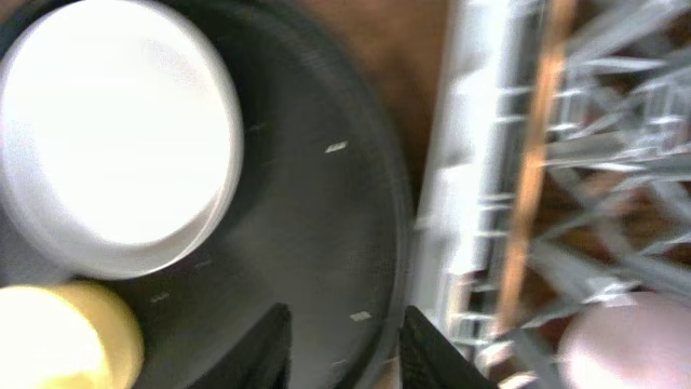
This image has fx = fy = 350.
Depth estimate for the surface at <21, 165>, please. Answer in meters.
0.264 meters

What's the distance to the surface at <541, 40> from the camera position in meters?
0.194 meters

How far away from the viewer does the surface at <110, 165> sit in meters?
0.256 meters

Is the surface at <351, 50> at less than 0.1 meters from the camera? Write 1 for yes and 0 for no.
0

Please tell me the depth of the surface at <21, 346> as seen from the camera. Answer in meters.
0.254 meters

From where this photo was taken, how far away is the surface at <507, 360> in meters?
0.219 meters

So how far away from us is the surface at <596, 247> in this picture in meters?
0.203 meters

